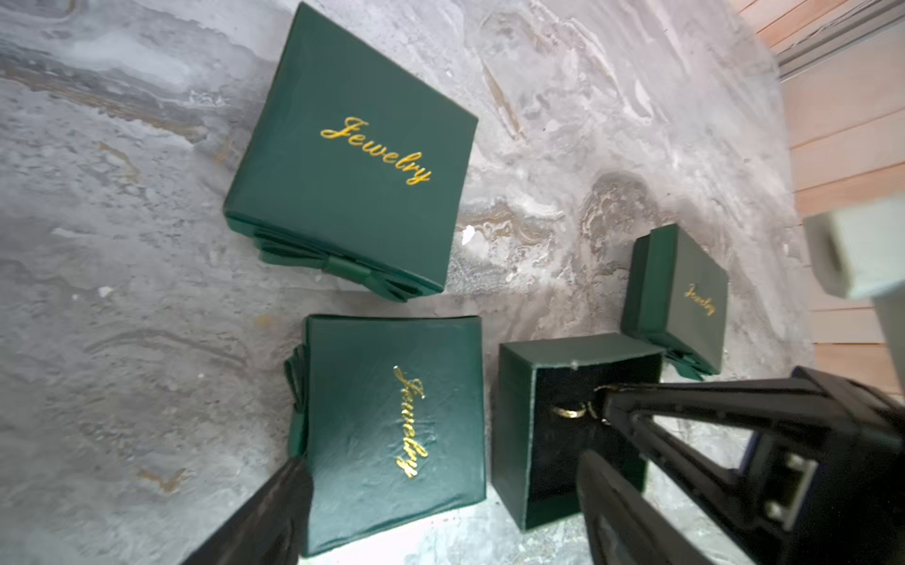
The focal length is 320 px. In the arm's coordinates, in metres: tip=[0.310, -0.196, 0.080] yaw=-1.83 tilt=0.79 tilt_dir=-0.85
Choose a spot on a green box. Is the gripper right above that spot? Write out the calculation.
Green box: at (674, 314)
Where the gripper would land: (392, 432)
Offset right in the image ≈ 0.203 m
Offset up in the image ≈ 0.053 m
Image right, in the arm's axes = (cos(yaw), sin(yaw)) = (cos(-1.83), sin(-1.83)) = (-0.256, -0.967)
Image up, in the arm's axes = (-sin(yaw), cos(yaw)) = (0.967, -0.256)
Move = offset right · image right + offset up · image up = 0.203 · (-0.256, -0.967) + 0.053 · (0.967, -0.256) = (-0.001, -0.210) m
Target = tip + move = (0.310, -0.196) + (-0.001, -0.210) = (0.309, -0.406) m
Distance to move = √((-0.001)² + (-0.210)²) = 0.210 m
Lined up (within 0.02 m)? 0.210 ≥ 0.02, so no
